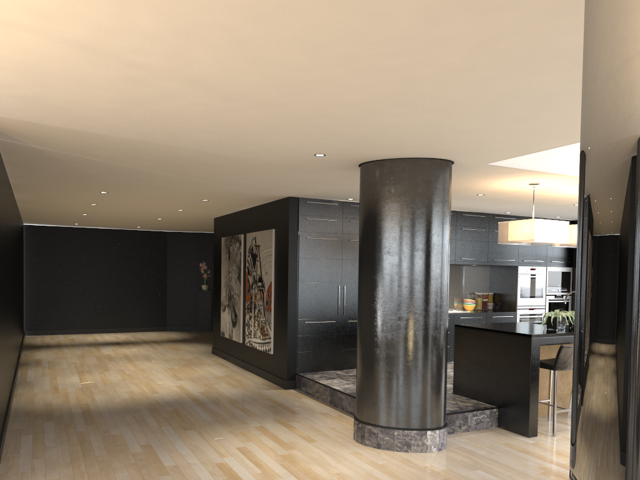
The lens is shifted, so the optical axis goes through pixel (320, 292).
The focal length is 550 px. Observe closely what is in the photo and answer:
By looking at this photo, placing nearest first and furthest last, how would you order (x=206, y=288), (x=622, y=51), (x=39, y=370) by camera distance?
(x=622, y=51) → (x=39, y=370) → (x=206, y=288)

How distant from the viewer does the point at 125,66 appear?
291cm

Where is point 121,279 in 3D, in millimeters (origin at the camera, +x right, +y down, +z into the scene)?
(-5242, -365, 14574)

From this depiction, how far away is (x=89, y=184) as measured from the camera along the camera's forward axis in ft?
22.9

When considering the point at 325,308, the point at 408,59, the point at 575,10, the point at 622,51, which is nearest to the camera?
the point at 622,51

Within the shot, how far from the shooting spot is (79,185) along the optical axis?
711 cm

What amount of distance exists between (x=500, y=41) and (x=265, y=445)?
404cm

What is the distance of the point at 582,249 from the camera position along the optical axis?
480 mm

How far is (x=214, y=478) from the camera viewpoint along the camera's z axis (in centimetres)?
444

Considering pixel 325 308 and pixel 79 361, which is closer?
pixel 325 308

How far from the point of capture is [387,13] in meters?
2.27

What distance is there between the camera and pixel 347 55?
271 centimetres

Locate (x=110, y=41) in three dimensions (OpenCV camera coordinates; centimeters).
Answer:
(-99, -118, 260)

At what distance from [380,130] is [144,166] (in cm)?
277

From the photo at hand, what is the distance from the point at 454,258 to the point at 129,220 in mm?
7114

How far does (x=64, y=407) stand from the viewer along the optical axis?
6645 millimetres

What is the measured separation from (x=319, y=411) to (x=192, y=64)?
4.63 meters

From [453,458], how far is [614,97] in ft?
16.4

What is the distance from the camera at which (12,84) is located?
322 cm

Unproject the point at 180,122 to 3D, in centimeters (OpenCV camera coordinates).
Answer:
(-101, -123, 398)

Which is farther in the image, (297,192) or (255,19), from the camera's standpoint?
(297,192)

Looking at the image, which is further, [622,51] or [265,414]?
[265,414]

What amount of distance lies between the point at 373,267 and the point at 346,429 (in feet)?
6.00
